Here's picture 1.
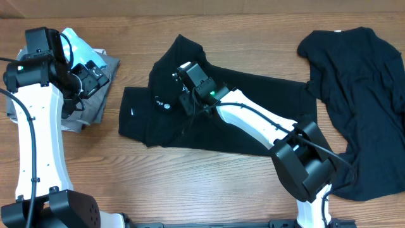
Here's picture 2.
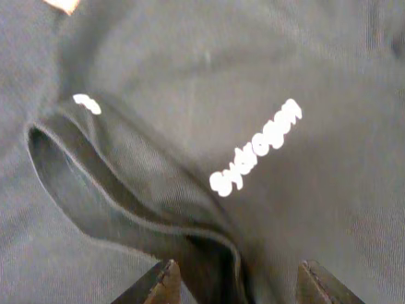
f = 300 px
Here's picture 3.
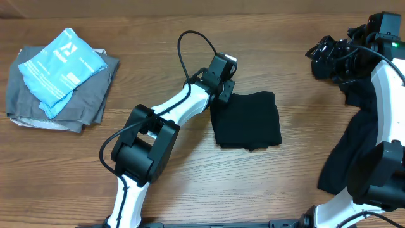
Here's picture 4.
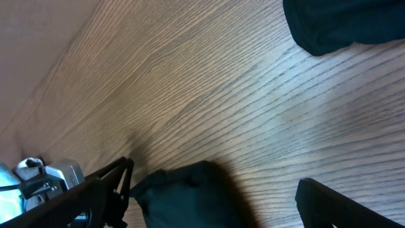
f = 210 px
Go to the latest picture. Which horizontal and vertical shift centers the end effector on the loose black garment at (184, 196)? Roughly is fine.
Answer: 24 mm to the left, 157 mm down
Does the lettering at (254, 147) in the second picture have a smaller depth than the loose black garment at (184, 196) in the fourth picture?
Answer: Yep
